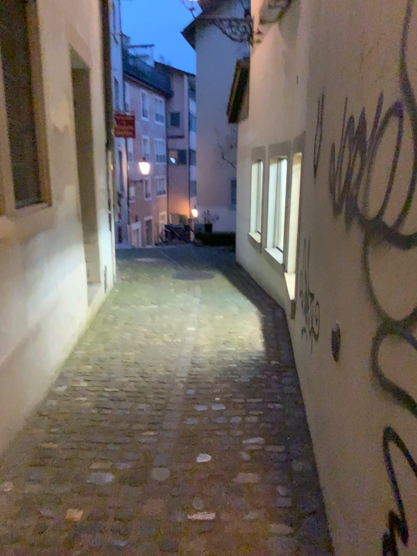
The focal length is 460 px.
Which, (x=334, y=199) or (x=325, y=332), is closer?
(x=334, y=199)

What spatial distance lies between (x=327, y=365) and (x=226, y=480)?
2.20 ft

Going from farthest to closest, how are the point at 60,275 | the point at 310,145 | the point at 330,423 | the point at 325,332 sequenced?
the point at 60,275
the point at 310,145
the point at 325,332
the point at 330,423

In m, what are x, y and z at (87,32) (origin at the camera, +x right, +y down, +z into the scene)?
(-1.20, -2.38, 4.58)

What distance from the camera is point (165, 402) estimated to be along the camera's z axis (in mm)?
2764

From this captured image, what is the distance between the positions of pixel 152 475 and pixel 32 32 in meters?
2.55

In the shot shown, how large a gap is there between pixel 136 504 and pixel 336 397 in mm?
903

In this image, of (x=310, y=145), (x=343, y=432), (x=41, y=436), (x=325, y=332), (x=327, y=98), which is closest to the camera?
(x=343, y=432)

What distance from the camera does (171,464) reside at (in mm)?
2104

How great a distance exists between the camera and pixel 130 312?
4.77 m

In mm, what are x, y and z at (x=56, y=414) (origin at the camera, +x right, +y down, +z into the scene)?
(-844, 799, 2570)

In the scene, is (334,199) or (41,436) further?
(41,436)

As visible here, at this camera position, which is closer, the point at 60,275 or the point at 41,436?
the point at 41,436

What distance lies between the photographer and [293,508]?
5.88 ft

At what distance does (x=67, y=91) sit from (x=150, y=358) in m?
2.28

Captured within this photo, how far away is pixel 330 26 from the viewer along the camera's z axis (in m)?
2.04

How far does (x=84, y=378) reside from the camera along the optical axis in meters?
3.09

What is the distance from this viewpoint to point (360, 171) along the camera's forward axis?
1360 millimetres

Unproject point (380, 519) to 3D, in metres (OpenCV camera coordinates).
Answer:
(0.39, 0.55, 1.03)

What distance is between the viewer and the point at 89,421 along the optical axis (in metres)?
2.51

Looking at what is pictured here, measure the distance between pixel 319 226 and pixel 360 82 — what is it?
94 centimetres

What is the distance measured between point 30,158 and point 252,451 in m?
2.03

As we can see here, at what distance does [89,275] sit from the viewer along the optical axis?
4.56 meters
